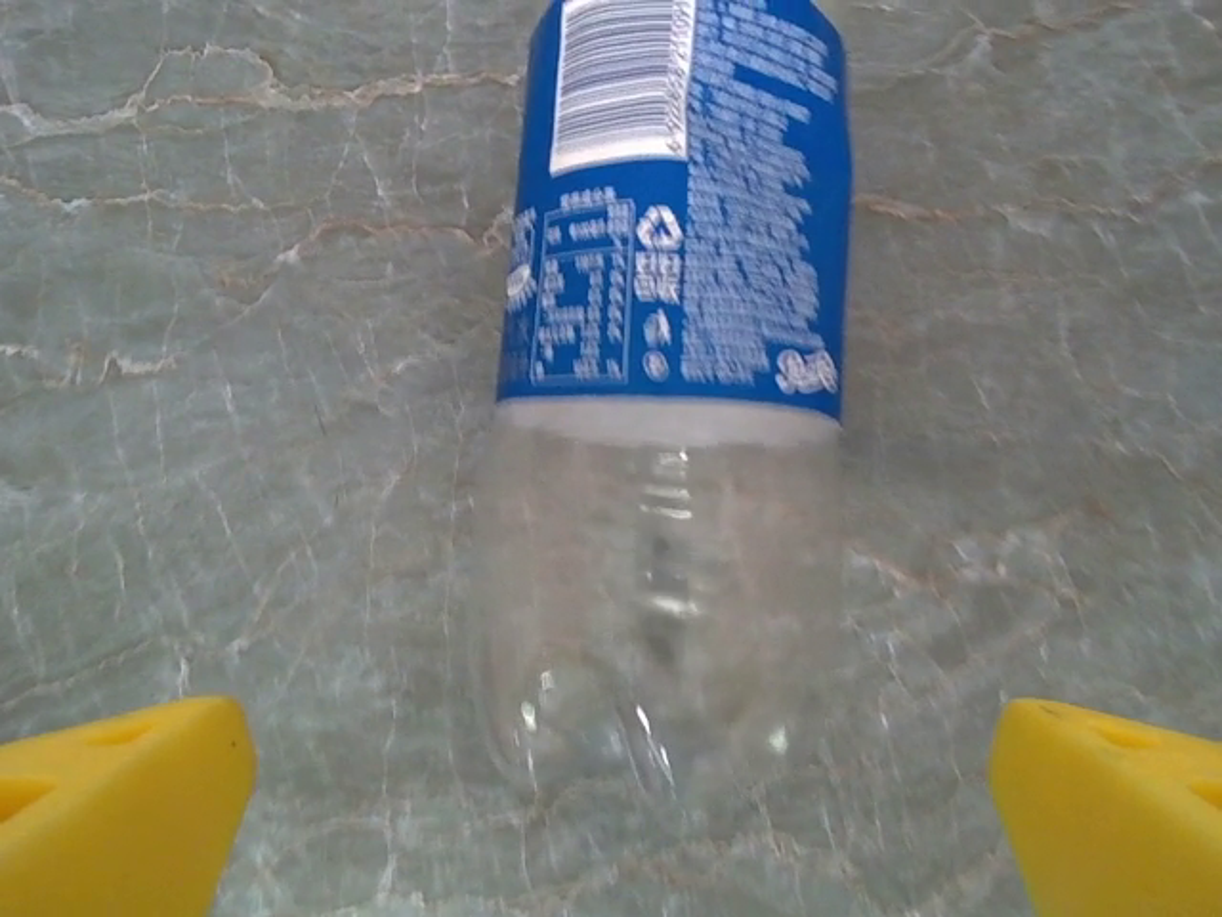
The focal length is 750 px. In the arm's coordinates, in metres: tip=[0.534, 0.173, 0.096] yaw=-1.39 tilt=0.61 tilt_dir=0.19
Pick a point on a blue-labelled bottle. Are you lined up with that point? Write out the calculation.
Blue-labelled bottle: at (655, 629)
Going straight down, the gripper lands at: (623, 661)
Gap right in the picture ≈ 0.007 m
Gap up in the picture ≈ 0.007 m
Picture right, in the arm's axes = (cos(yaw), sin(yaw)) = (cos(-1.39), sin(-1.39)) = (0.180, -0.984)
Picture up, in the arm's axes = (-sin(yaw), cos(yaw)) = (0.984, 0.180)
Move = gap right × picture right + gap up × picture up = 0.007 × (0.180, -0.984) + 0.007 × (0.984, 0.180) = (0.008, -0.006) m
New position = tip + move = (0.534, 0.173) + (0.008, -0.006) = (0.542, 0.167) m
Distance to move = √(0.008² + (-0.006)²) = 0.010 m
Lined up (within 0.02 m)? 0.010 < 0.02, so yes
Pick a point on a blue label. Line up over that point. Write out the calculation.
Blue label: at (680, 253)
Going straight down, the gripper lands at: (623, 661)
Gap right in the picture ≈ 0.009 m
Gap up in the picture ≈ 0.072 m
Picture right, in the arm's axes = (cos(yaw), sin(yaw)) = (cos(-1.39), sin(-1.39)) = (0.180, -0.984)
Picture up, in the arm's axes = (-sin(yaw), cos(yaw)) = (0.984, 0.180)
Move = gap right × picture right + gap up × picture up = 0.009 × (0.180, -0.984) + 0.072 × (0.984, 0.180) = (0.072, 0.004) m
New position = tip + move = (0.534, 0.173) + (0.072, 0.004) = (0.606, 0.177) m
Distance to move = √(0.072² + 0.004²) = 0.072 m
Lined up to begin with (within 0.02 m)? 0.072 ≥ 0.02, so no
